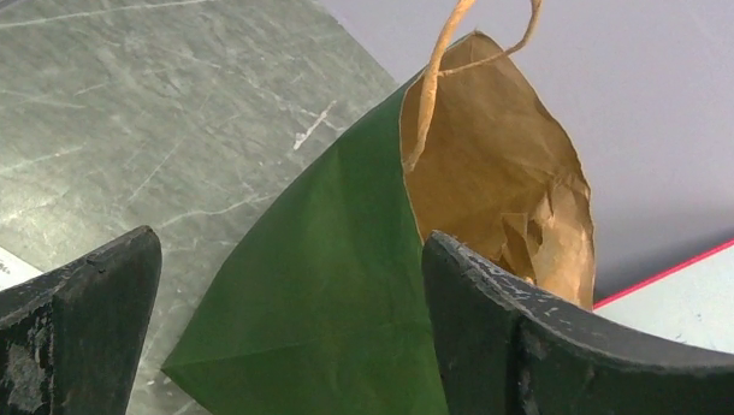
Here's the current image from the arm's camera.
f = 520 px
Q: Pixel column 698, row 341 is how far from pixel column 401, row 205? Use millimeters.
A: 649 millimeters
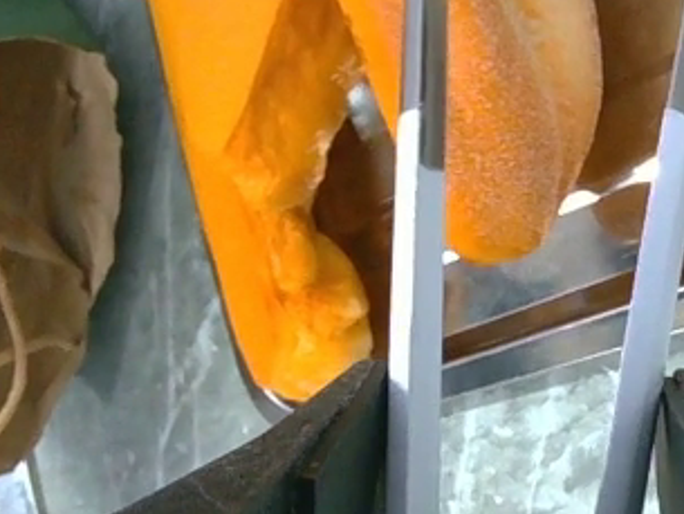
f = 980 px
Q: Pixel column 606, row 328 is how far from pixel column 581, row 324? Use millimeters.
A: 9 millimeters
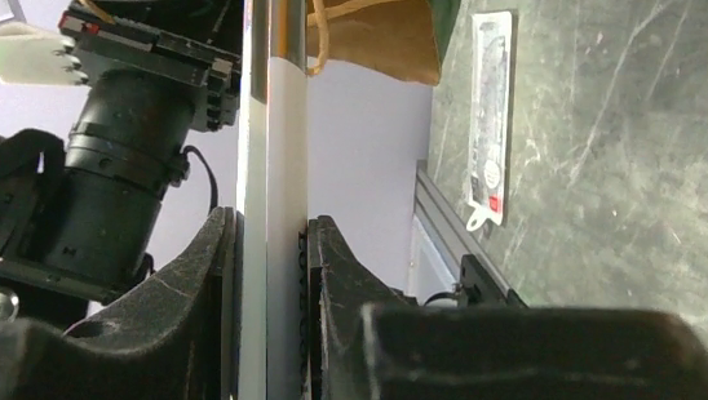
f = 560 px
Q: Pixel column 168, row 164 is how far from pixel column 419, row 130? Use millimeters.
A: 462 millimeters
